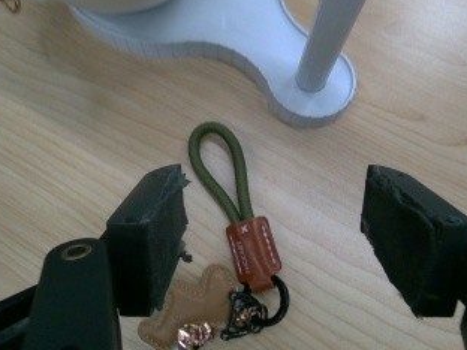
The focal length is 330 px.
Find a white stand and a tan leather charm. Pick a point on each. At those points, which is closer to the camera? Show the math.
White stand: pixel (235, 27), depth ≈ 21.8 cm
Tan leather charm: pixel (252, 241), depth ≈ 17.9 cm
Depths: 17.9 < 21.8
Closer to the camera: tan leather charm
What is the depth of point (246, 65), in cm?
21.7
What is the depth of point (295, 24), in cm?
22.0
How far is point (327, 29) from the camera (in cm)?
15.6
